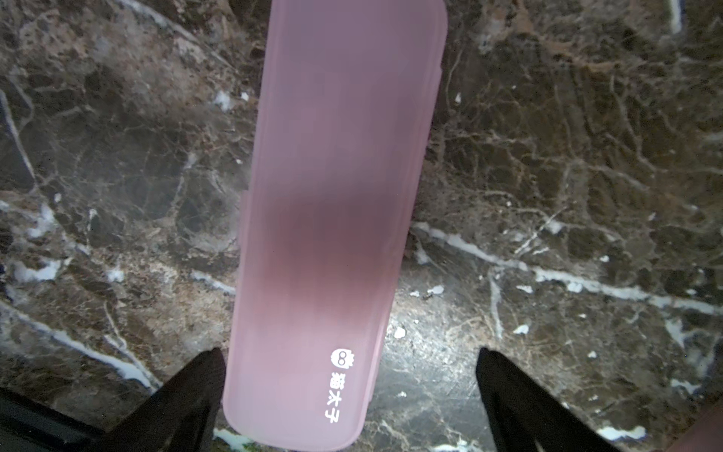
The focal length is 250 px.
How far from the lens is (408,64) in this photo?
0.108m

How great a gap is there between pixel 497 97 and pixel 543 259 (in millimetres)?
84

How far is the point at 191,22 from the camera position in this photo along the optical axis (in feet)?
0.389

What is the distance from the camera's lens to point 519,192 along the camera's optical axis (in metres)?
0.131

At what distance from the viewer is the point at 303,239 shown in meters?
0.116

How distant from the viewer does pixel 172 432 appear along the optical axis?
0.069 metres

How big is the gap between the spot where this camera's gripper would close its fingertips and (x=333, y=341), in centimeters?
3.0

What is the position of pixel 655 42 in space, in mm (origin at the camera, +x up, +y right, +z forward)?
(80, 145, 122)

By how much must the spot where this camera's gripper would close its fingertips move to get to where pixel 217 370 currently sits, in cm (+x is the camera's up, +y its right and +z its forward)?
(0.0, -5.0, -0.4)

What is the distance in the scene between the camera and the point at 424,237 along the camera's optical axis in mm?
134

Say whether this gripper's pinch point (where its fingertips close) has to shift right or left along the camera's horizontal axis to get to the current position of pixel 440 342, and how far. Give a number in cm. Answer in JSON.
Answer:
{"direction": "right", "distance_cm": 4.8}

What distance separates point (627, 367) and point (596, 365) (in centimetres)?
1.8

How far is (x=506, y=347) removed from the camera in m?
0.143

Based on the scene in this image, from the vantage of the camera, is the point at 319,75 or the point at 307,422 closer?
the point at 319,75

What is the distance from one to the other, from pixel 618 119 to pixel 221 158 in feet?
0.656

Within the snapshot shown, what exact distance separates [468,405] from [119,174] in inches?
8.80

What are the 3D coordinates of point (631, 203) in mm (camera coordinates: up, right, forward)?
(7, 145, 132)

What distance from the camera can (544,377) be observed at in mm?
146

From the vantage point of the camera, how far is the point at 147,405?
6.7 cm

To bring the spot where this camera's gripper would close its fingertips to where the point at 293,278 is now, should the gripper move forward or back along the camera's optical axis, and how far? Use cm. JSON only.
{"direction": "forward", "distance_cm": 2.2}

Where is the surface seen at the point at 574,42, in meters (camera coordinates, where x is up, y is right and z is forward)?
(0.079, 0.106, 0.121)

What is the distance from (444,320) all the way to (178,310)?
14.7 centimetres

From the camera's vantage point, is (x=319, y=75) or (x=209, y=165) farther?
(x=209, y=165)

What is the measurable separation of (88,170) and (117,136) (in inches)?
0.90
